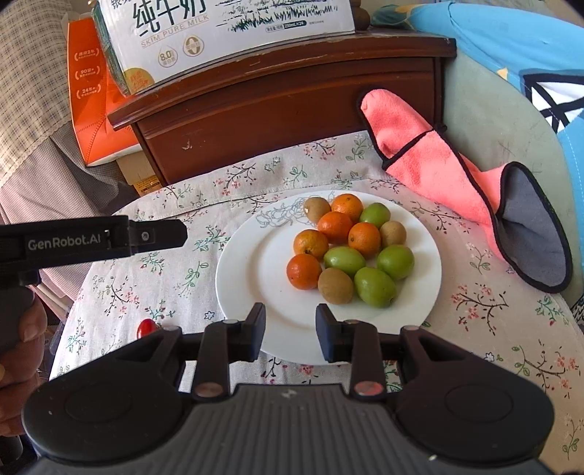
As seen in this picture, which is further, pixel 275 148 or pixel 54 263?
pixel 275 148

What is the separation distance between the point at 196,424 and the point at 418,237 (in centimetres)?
24.5

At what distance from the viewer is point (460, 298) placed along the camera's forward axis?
0.195m

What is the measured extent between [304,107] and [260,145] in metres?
0.082

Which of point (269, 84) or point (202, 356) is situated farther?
point (269, 84)

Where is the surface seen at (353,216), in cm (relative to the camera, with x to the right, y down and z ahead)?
(6.4, -3.0, 26.1)

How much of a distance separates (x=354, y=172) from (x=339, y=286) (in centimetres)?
19.6

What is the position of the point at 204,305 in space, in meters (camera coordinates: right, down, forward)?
(-0.080, 0.056, 0.246)

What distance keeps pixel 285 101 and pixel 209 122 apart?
10.6 cm

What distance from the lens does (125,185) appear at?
0.531 meters

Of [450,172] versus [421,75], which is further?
[421,75]

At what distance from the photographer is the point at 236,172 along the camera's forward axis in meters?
0.351

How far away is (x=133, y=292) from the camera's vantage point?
283 mm

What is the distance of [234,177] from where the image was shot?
1.153 ft

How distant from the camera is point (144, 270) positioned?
11.95 inches

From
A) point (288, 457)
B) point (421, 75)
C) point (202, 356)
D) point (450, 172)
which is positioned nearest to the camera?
point (288, 457)

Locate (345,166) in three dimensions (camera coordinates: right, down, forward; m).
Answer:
(0.074, -0.105, 0.342)

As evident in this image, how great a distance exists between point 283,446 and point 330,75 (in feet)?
1.198

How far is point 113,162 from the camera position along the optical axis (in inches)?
18.81

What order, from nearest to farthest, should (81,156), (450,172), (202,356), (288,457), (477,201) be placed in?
(288,457) < (202,356) < (477,201) < (450,172) < (81,156)

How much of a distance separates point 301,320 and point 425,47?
0.361 m

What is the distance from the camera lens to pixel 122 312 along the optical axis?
265mm

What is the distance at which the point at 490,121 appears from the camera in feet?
0.774
